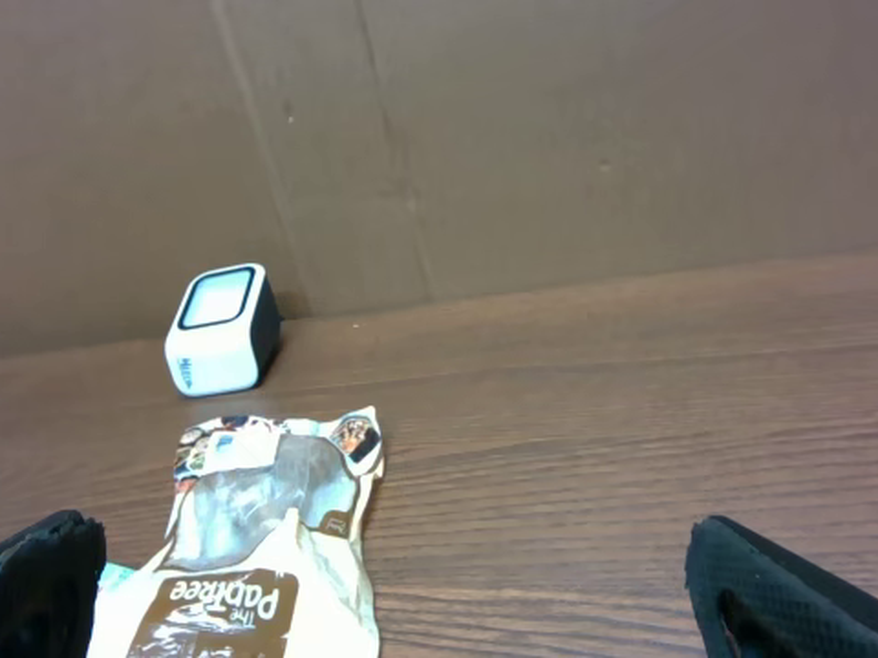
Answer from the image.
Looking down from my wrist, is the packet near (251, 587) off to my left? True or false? True
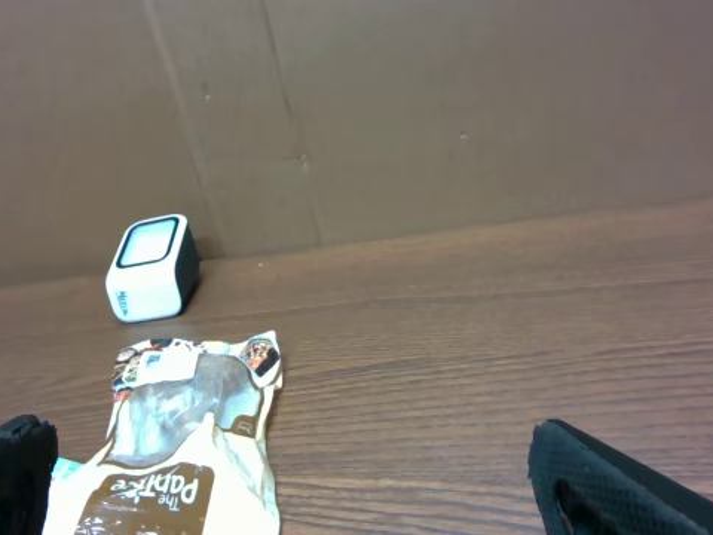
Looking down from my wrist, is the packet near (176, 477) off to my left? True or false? True
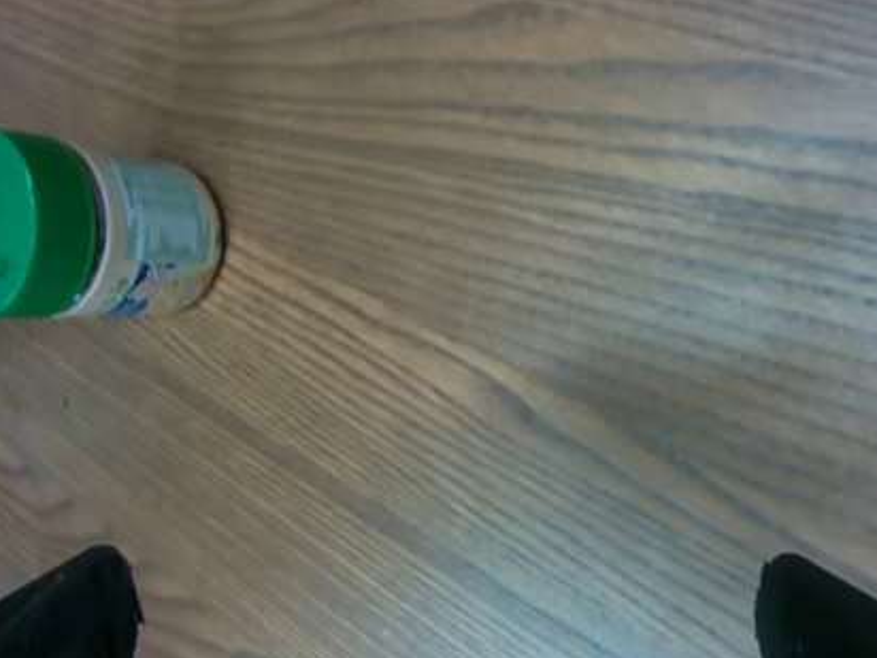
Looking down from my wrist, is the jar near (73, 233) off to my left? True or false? True
